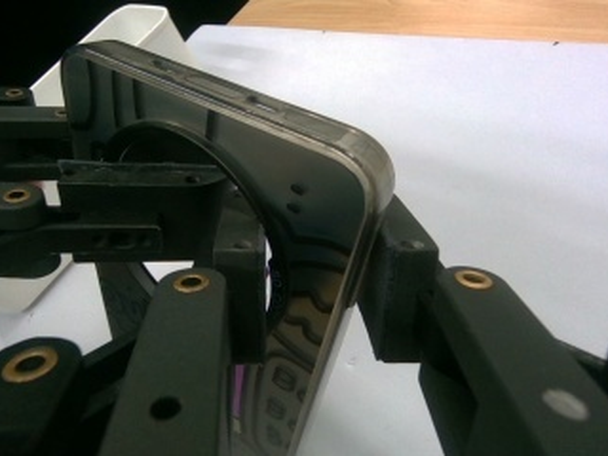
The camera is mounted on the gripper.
Prompt: If you measured from the camera, would the spot at pixel (458, 388) or the spot at pixel (430, 99) be closer?
Response: spot at pixel (458, 388)

Prompt: The spot at pixel (388, 80) to the spot at pixel (382, 255), how far? Measure in inches. Number only.
Response: 10.9

Prompt: If I'm looking through this camera, how far away is the spot at pixel (4, 109)? Measure in inches. Number only.
Response: 4.5

Prompt: ok so the spot at pixel (388, 80) and the spot at pixel (152, 128), which one is further away from the camera in this shot
Response: spot at pixel (388, 80)

Prompt: camera to the spot at pixel (308, 240) distance pls
Measure in inches. Number only.
Response: 3.3

Prompt: The spot at pixel (382, 255) is how far from the camera? Measure in inches. Number only.
Response: 3.2

